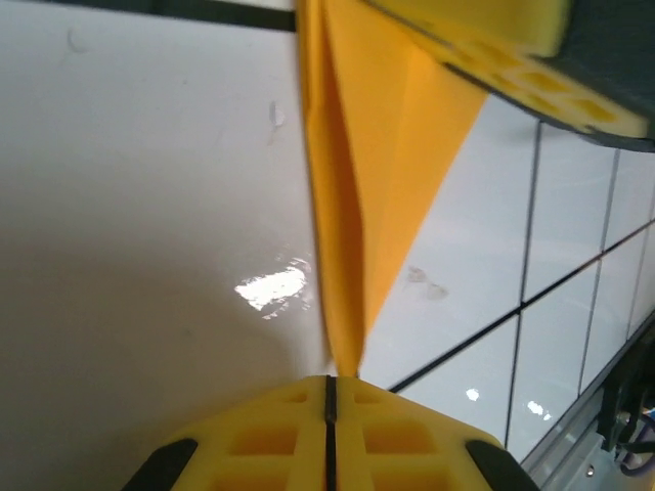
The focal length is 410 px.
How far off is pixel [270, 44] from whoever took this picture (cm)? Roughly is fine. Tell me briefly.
Measured from the camera, pixel [270, 44] is 8 centimetres away.
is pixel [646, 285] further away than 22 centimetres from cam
Yes.
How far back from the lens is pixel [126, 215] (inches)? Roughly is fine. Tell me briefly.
Pixel [126, 215] has a depth from the camera of 3 inches.
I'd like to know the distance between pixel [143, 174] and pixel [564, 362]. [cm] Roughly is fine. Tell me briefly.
Pixel [143, 174] and pixel [564, 362] are 25 centimetres apart.
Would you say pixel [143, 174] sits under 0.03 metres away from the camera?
No.
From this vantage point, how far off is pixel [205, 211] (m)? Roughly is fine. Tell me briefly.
Along the camera's viewing axis, pixel [205, 211] is 0.08 metres out.
